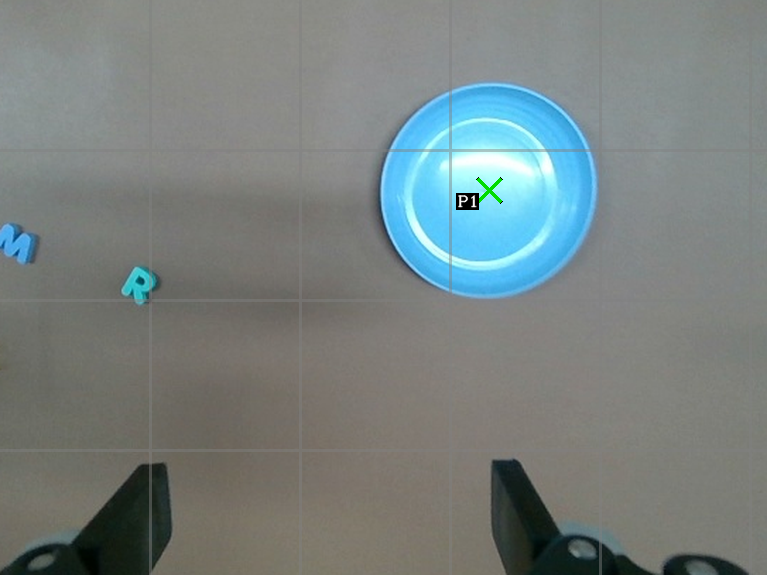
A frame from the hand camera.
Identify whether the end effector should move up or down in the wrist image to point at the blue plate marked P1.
up
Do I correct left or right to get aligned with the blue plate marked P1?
right
